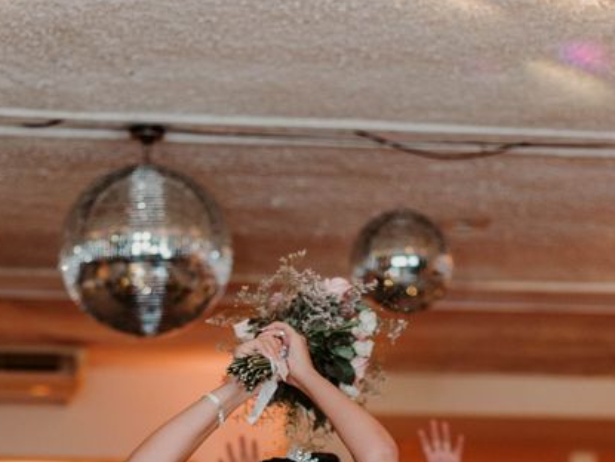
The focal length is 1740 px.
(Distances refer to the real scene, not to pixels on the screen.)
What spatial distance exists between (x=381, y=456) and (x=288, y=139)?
184 centimetres

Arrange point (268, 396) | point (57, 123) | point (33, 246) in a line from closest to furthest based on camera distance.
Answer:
point (268, 396) → point (57, 123) → point (33, 246)

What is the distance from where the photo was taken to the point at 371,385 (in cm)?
284

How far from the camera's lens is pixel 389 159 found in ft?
14.5

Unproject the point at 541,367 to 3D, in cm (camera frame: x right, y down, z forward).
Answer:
(100, 59, 749)

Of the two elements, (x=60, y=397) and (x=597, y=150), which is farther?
(x=60, y=397)

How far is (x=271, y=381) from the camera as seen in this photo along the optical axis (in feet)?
8.45

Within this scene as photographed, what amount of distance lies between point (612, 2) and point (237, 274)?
274 cm

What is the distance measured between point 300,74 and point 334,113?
0.32 meters

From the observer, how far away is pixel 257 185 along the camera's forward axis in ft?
15.4

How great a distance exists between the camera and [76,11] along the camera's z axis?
325 centimetres

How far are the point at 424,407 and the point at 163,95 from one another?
3.92m

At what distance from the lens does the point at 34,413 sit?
25.9 feet

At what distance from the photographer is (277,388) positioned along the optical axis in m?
2.69

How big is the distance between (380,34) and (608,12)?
0.45 meters

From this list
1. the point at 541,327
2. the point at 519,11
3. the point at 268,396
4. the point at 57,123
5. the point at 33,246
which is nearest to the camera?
the point at 268,396

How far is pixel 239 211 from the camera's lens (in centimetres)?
498

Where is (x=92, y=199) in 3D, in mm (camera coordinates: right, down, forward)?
(-469, -69, 3781)

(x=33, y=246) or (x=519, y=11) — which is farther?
(x=33, y=246)

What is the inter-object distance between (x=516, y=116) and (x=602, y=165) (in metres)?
0.51

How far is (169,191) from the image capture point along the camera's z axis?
149 inches

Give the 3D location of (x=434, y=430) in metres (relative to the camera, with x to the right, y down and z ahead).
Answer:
(0.29, 0.45, 3.96)

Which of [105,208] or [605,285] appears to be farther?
[605,285]
